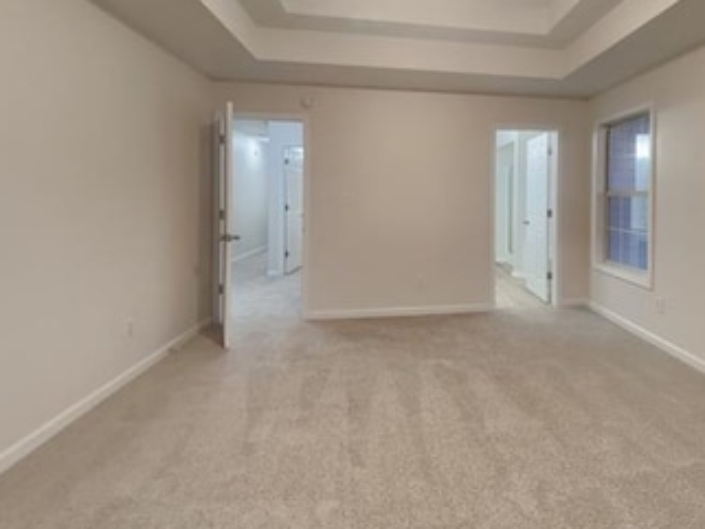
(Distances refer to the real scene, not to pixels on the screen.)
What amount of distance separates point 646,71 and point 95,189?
403 cm

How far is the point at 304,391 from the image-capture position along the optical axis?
9.96 ft

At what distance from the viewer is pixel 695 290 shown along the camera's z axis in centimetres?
286

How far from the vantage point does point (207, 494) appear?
2117mm

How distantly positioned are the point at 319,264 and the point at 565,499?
3192 mm

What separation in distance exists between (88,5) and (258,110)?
182cm

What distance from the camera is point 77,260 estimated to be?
2.84 m

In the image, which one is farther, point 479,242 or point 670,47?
point 479,242

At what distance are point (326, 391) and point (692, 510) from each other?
6.54 ft

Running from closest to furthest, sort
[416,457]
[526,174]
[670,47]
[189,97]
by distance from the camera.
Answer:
1. [416,457]
2. [670,47]
3. [189,97]
4. [526,174]

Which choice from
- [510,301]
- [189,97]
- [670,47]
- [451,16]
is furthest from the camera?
[510,301]

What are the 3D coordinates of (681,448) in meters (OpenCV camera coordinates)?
(1.60, 0.89, 2.01)

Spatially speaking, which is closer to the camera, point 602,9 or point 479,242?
point 602,9

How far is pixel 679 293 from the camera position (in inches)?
119

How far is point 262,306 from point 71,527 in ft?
10.9

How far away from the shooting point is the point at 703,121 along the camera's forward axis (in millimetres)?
2641

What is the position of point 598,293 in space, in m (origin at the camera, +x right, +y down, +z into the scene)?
(2.58, 0.30, 4.34)

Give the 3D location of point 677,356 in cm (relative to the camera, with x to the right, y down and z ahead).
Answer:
(244, 69, 305)

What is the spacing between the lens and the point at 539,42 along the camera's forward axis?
137 inches

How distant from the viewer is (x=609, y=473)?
6.25 ft

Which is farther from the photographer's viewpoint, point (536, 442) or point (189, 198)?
point (189, 198)

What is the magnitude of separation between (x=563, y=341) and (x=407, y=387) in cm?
152

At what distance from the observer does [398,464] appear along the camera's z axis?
2.17 m
